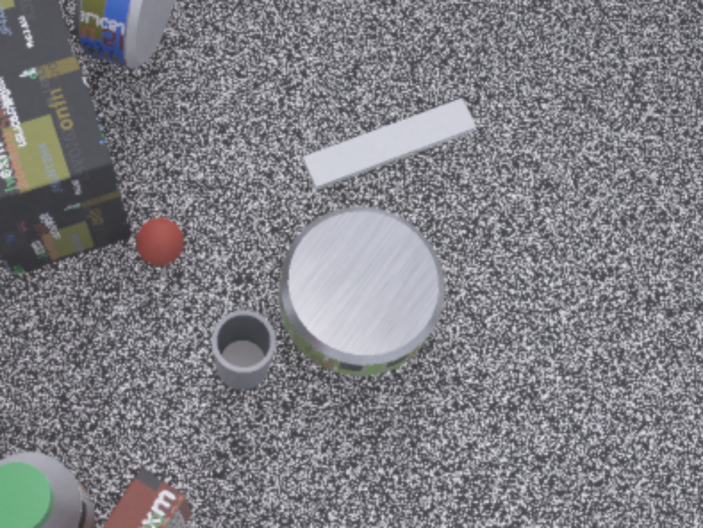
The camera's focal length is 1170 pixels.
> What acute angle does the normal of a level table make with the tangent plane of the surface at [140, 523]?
90 deg
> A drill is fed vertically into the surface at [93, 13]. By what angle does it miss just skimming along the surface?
35 deg
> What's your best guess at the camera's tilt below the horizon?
71 deg
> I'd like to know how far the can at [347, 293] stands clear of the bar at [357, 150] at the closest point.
25 mm
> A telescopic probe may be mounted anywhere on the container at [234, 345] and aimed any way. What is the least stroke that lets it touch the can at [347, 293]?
13 mm
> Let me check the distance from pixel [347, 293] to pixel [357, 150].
97 mm
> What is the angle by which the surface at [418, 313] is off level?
0 deg
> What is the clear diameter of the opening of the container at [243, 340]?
27 mm
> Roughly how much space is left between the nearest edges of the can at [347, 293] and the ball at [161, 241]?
54 mm
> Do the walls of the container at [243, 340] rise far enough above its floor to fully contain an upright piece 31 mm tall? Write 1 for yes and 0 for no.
1
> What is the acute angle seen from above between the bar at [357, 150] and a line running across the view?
24 deg
